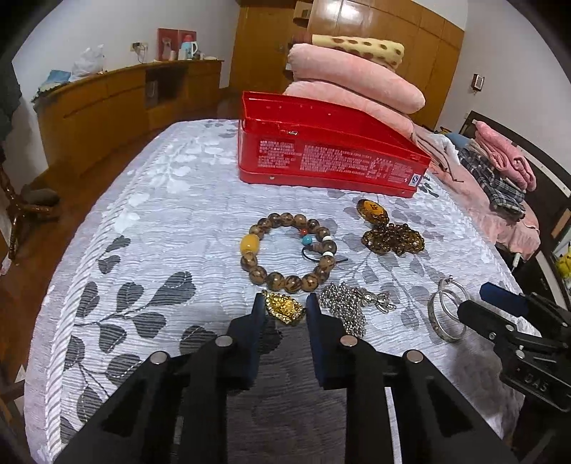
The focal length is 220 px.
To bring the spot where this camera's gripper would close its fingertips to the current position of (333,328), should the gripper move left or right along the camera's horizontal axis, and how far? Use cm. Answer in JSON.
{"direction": "right", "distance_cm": 2.0}

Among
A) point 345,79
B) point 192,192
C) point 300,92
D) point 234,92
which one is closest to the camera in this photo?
point 192,192

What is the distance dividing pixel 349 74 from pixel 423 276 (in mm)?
924

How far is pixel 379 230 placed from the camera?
19.5cm

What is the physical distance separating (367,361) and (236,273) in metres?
0.102

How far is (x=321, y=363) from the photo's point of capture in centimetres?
6.9

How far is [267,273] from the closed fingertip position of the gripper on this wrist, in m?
0.020

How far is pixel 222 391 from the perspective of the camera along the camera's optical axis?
0.054 m

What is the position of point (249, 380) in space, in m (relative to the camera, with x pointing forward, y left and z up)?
(0.061, 0.012, -0.045)

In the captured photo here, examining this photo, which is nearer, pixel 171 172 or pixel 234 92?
pixel 171 172

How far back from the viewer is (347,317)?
129 mm

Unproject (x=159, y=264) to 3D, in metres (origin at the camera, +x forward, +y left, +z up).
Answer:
(0.133, 0.087, -0.015)

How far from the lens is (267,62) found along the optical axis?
2.715 metres

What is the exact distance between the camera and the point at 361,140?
0.202 m

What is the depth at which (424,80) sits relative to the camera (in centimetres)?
207.7

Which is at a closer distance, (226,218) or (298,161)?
(226,218)

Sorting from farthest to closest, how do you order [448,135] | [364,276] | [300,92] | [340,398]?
[448,135]
[300,92]
[364,276]
[340,398]

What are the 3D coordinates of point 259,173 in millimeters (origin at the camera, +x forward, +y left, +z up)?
(214, 26, 70)

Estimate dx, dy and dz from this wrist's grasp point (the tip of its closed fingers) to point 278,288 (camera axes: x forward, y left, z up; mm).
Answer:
(3, 4, 7)

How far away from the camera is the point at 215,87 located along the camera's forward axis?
2.103 metres

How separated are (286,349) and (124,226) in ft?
0.522

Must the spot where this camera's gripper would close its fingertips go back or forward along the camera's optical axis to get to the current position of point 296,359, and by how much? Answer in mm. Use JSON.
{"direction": "back", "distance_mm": 22}

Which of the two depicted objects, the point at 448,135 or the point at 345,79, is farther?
the point at 448,135

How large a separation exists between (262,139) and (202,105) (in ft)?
8.337

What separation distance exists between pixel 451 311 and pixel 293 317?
0.146 meters

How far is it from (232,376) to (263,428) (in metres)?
0.050

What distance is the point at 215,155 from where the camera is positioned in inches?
10.07
